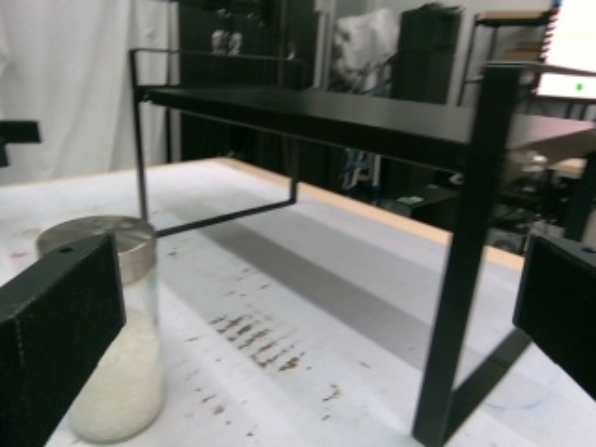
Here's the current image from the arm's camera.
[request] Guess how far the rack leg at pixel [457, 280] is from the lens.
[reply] 17.2 centimetres
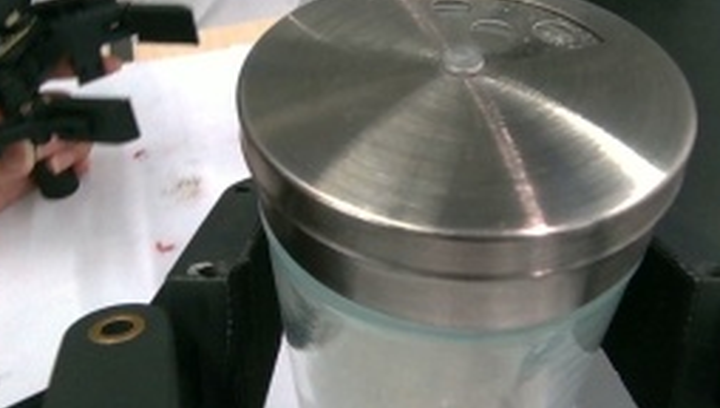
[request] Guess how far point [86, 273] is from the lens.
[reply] 35.0 centimetres
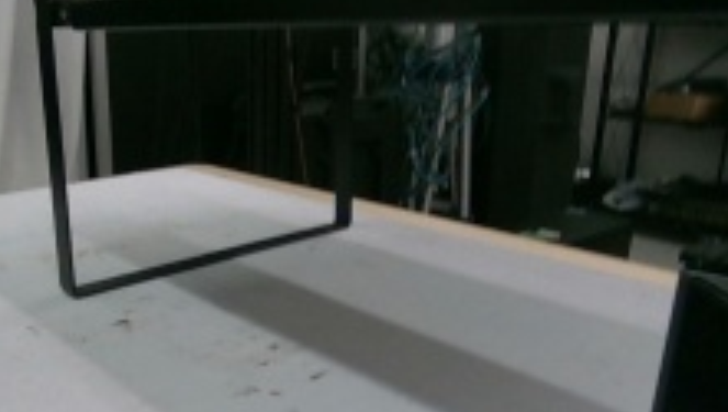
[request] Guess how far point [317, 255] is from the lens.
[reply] 44.0 centimetres
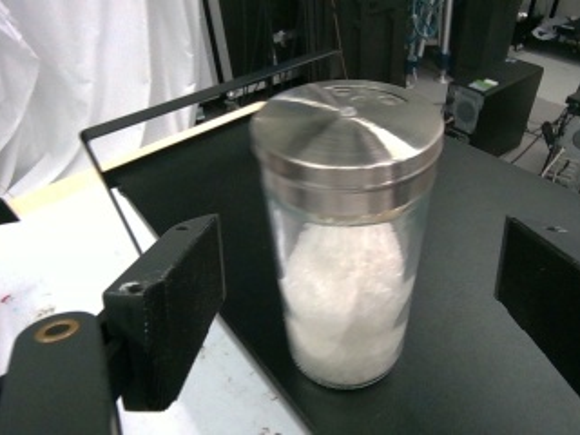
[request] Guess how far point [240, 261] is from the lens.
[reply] 20.4 centimetres
